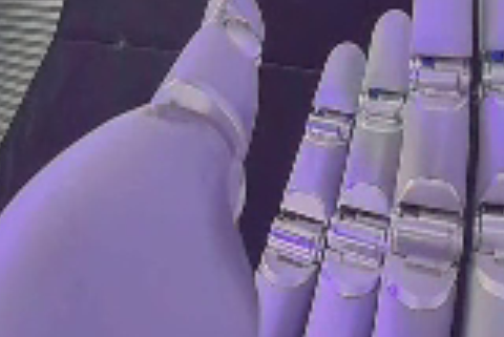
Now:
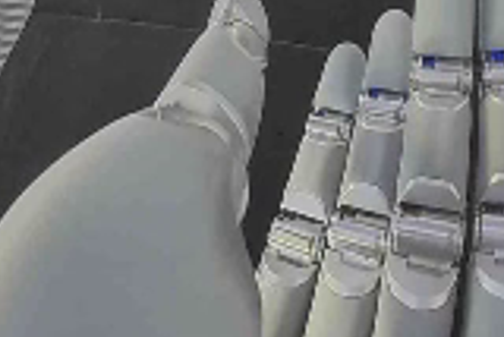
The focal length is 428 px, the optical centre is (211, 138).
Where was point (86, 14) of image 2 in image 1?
[109, 40]
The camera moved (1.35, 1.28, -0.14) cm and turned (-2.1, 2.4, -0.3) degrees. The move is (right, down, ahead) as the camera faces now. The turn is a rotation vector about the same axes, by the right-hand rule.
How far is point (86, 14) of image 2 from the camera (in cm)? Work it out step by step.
Match in image 1: (109, 40)
Lens distortion: too large to triangulate
Depth by eye ≈ 97.8 cm
